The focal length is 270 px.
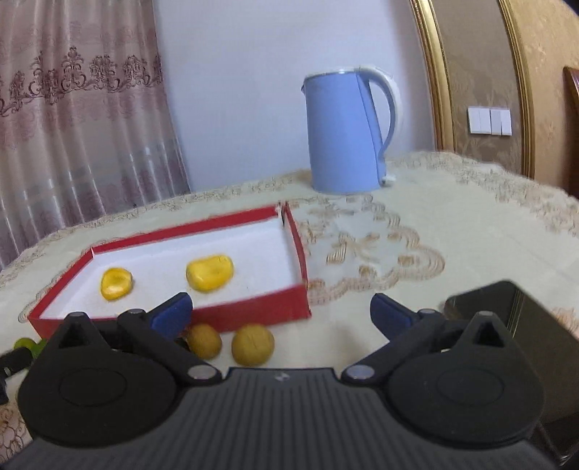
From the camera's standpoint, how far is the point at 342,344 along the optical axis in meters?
0.175

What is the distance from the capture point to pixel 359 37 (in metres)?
0.824

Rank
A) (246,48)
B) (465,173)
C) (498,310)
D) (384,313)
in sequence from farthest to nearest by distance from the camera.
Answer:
1. (246,48)
2. (465,173)
3. (498,310)
4. (384,313)

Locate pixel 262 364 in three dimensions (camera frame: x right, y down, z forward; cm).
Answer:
(-1.2, 9.4, 17.1)

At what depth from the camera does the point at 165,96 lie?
123.0 centimetres

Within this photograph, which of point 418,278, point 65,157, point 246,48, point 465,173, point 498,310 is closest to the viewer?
point 498,310

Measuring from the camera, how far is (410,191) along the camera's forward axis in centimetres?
43.0

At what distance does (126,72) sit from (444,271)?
1.473 meters

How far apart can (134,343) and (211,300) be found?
0.186 meters

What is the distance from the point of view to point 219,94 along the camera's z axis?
116.7cm

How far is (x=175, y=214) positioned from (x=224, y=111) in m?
0.846

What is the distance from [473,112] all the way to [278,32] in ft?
2.792

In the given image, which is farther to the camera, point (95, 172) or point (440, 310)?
point (95, 172)

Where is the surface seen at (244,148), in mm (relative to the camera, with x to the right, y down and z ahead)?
(-172, -388, 1246)

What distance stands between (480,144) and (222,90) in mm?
1128

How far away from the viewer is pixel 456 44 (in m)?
0.592

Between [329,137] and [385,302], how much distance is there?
15.77 inches

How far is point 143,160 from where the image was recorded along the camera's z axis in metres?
1.203

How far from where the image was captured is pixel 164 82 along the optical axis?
47.68 inches

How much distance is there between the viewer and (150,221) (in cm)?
53.7

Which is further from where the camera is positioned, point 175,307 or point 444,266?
point 444,266

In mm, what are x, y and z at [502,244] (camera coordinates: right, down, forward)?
(255, 17, 232)

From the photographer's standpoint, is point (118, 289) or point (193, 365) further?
point (118, 289)
